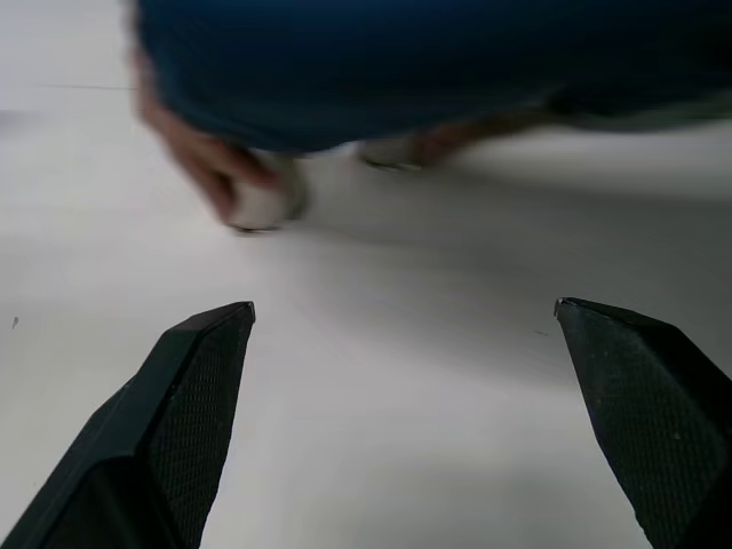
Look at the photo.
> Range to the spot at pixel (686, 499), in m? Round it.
0.06
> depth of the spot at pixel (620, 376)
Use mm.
80
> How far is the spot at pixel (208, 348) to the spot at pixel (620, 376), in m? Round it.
0.07
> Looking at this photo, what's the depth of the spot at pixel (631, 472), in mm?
76
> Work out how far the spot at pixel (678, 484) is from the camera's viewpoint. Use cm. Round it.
7
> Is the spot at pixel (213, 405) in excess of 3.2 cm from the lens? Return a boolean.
True
